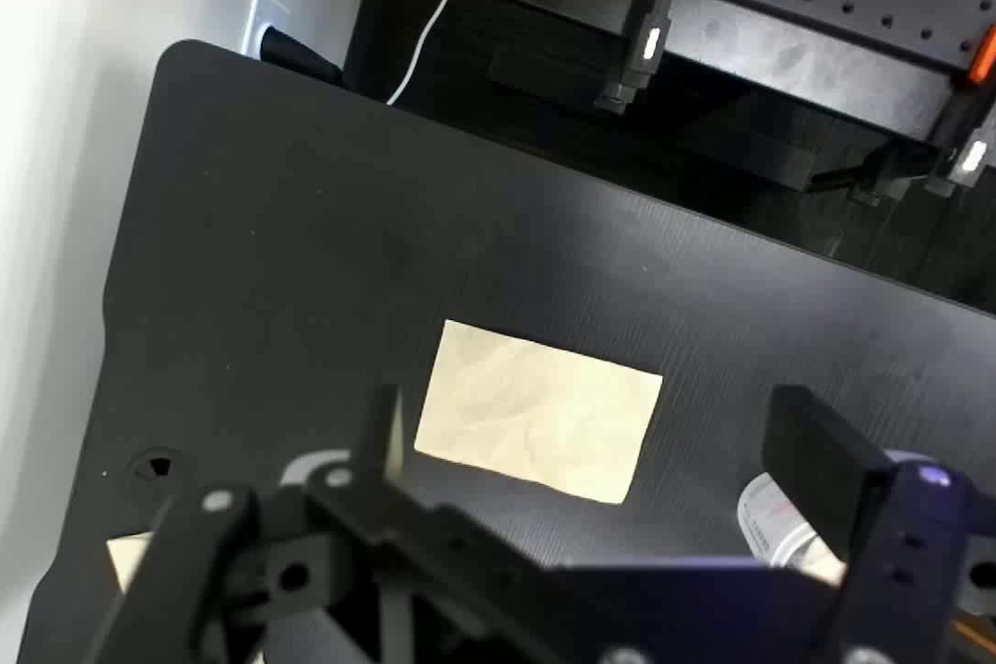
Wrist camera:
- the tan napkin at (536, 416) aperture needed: 10.5 cm.
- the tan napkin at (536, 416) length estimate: 16.6 cm.
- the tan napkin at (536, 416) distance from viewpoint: 51.5 cm.
